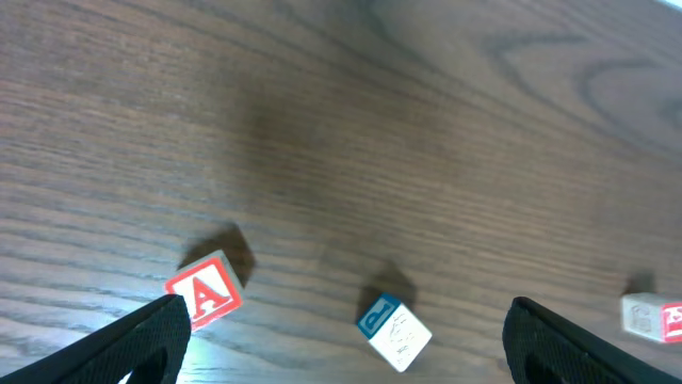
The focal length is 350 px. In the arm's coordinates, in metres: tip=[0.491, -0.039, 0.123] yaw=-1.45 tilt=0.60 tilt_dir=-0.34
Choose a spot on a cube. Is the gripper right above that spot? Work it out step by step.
Cube: at (652, 310)
Spot straight below the gripper: (279, 259)
Error right in the picture ≈ 0.295 m
Error up in the picture ≈ -0.044 m
Picture right, in the arm's axes = (cos(yaw), sin(yaw)) = (cos(-1.45), sin(-1.45)) = (0.121, -0.993)
Picture up, in the arm's axes = (-sin(yaw), cos(yaw)) = (0.993, 0.121)
Move = error right · picture right + error up · picture up = 0.295 · (0.121, -0.993) + (-0.044) · (0.993, 0.121) = (-0.008, -0.298) m
Goal = tip + move = (0.491, -0.039) + (-0.008, -0.298) = (0.483, -0.337) m
Distance to move = √((-0.008)² + (-0.298)²) = 0.298 m
Lined up (within 0.02 m)? 0.298 ≥ 0.02, so no
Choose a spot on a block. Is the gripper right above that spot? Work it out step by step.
Block: at (389, 324)
Spot straight below the gripper: (279, 259)
Error right in the picture ≈ 0.064 m
Error up in the picture ≈ -0.037 m
Picture right, in the arm's axes = (cos(yaw), sin(yaw)) = (cos(-1.45), sin(-1.45)) = (0.121, -0.993)
Picture up, in the arm's axes = (-sin(yaw), cos(yaw)) = (0.993, 0.121)
Move = error right · picture right + error up · picture up = 0.064 · (0.121, -0.993) + (-0.037) · (0.993, 0.121) = (-0.029, -0.068) m
Goal = tip + move = (0.491, -0.039) + (-0.029, -0.068) = (0.462, -0.107) m
Distance to move = √((-0.029)² + (-0.068)²) = 0.074 m
Lined up (within 0.02 m)? 0.074 ≥ 0.02, so no
